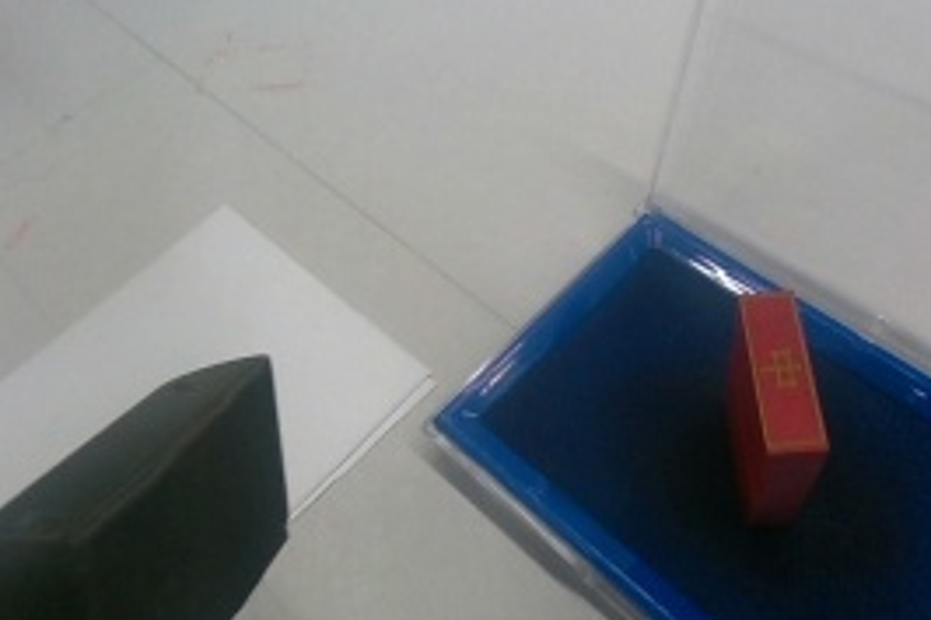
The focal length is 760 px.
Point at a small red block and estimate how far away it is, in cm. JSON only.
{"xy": [778, 404], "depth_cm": 13.0}
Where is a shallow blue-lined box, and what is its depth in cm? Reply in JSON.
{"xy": [645, 502], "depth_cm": 16.7}
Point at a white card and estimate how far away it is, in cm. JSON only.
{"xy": [85, 397], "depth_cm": 22.0}
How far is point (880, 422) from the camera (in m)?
0.17
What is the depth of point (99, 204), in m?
0.26
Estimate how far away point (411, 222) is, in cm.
23.8
